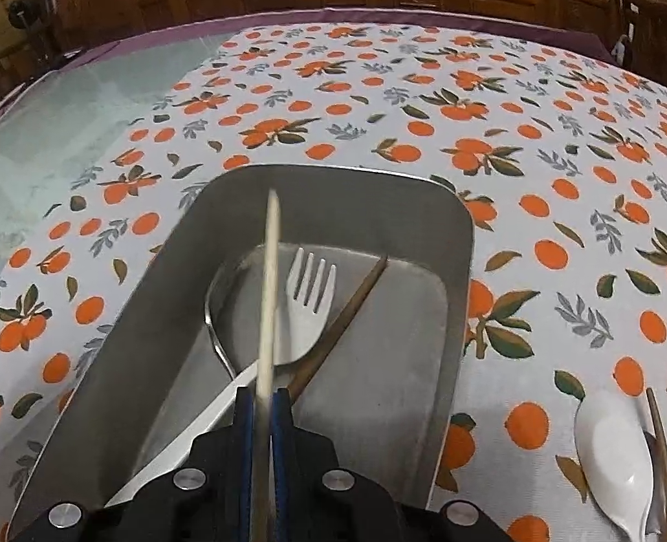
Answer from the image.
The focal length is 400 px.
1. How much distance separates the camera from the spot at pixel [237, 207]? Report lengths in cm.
19.7 centimetres.
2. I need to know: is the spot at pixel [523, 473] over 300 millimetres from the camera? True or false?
False.
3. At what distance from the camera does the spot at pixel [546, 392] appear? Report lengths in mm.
157 millimetres.
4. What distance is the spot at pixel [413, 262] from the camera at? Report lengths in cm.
20.1 centimetres.
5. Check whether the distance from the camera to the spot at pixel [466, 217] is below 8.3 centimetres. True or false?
False.
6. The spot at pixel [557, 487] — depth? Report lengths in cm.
12.9 centimetres.
